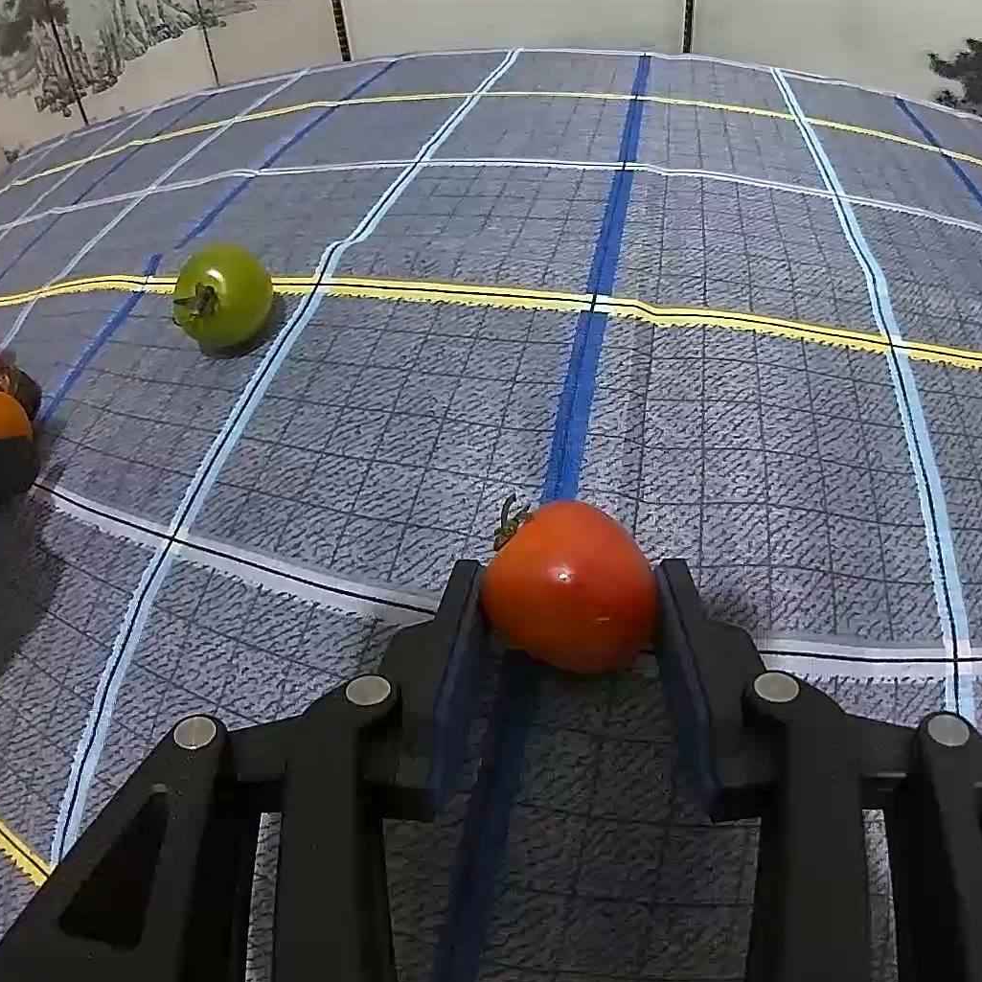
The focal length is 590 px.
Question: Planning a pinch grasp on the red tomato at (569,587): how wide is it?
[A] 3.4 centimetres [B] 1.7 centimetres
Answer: [A]

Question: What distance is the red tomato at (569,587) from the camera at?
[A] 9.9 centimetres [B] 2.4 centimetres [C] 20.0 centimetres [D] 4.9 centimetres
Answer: [A]

